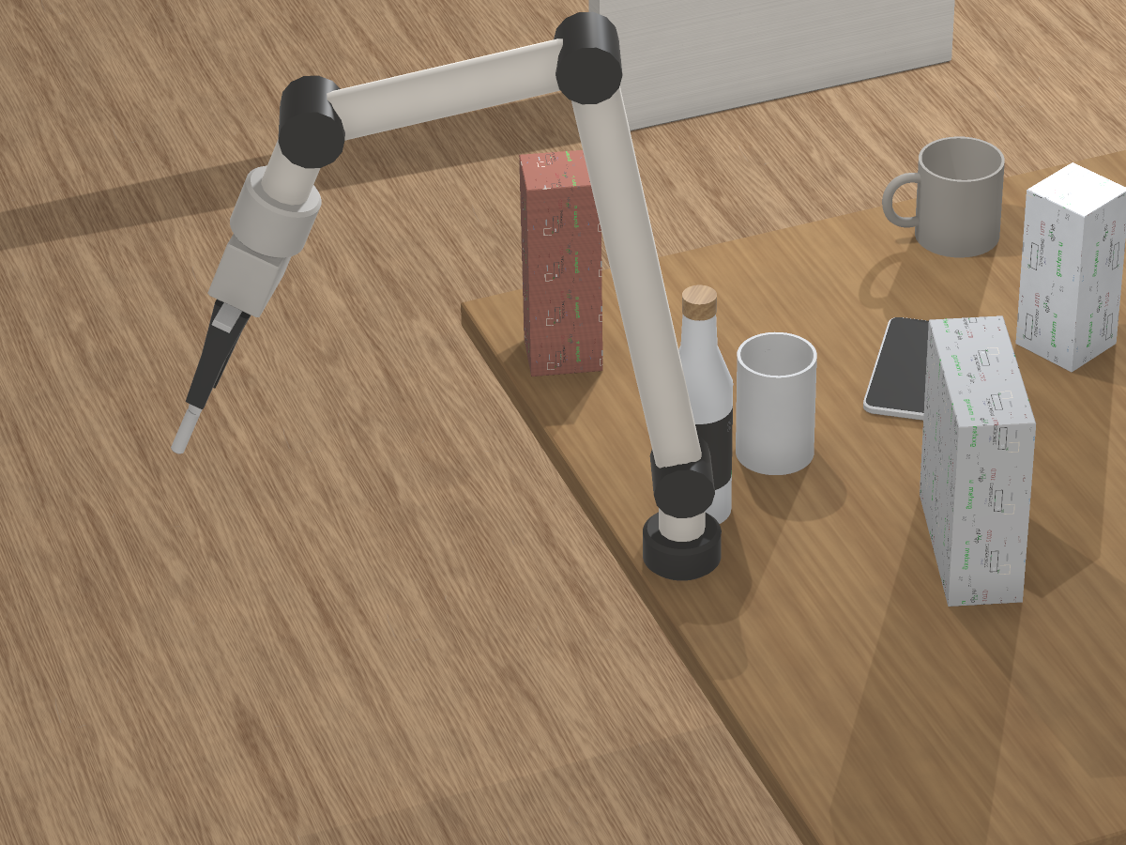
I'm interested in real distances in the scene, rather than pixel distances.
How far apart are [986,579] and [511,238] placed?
1.783m

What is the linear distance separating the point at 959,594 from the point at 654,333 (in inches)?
14.19

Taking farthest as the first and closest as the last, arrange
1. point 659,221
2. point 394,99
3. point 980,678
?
point 659,221
point 980,678
point 394,99

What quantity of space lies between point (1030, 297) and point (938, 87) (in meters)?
1.735

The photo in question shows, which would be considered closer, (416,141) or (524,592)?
(524,592)

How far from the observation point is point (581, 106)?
2859 millimetres

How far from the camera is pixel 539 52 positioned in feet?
9.300

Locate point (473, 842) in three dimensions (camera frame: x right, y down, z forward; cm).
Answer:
(-9.6, 44.8, 380.8)

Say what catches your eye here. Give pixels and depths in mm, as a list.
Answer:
- mug (775, 403): 3203 mm

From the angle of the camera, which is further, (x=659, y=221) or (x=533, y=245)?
(x=659, y=221)

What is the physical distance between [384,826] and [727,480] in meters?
0.832

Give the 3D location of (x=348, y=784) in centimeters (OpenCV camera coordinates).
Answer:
(-23.3, 39.4, 388.7)

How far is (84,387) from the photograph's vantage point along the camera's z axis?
4502 millimetres

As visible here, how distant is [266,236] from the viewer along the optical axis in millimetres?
2884

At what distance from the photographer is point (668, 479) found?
306.4cm

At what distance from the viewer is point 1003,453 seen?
2.999 meters

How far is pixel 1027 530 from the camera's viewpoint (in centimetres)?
304.8

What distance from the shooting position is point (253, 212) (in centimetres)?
287.8
